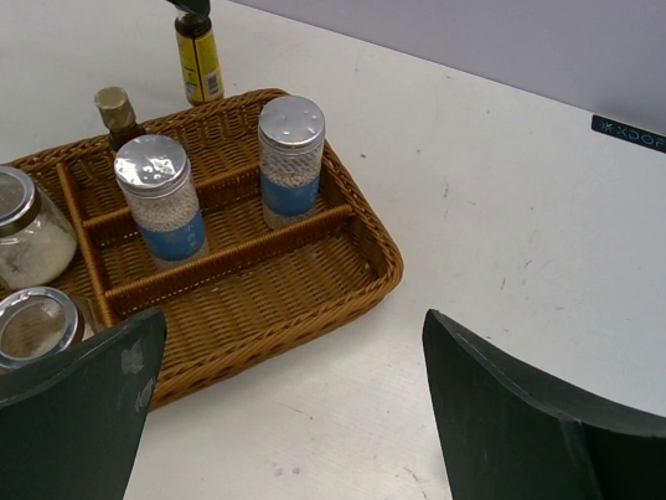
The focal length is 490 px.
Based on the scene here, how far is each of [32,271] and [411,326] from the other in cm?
37.1

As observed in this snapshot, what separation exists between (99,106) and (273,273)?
225 mm

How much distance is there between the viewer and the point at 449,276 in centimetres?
53.9

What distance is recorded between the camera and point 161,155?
387 mm

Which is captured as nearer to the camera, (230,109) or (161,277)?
(161,277)

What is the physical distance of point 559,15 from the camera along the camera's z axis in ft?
2.055

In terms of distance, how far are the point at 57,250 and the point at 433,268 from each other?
0.383 metres

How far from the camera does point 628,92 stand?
672 millimetres

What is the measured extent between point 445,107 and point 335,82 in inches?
6.15

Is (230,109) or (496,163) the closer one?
(230,109)

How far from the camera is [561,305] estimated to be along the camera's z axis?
1.750 feet

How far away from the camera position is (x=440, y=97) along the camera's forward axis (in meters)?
0.690

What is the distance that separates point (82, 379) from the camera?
97 millimetres

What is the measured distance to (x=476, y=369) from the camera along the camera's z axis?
0.103 m

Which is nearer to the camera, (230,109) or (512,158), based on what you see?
(230,109)

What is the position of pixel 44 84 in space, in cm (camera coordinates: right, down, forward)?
(-38.3, -21.9, 63.2)

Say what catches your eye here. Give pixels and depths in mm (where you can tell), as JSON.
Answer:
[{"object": "slim amber yellow-labelled bottle", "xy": [201, 58], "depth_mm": 510}, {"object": "brown woven divided tray", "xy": [288, 319]}]

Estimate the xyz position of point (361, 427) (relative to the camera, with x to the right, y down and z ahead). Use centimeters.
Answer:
(2.6, 16.4, 44.4)
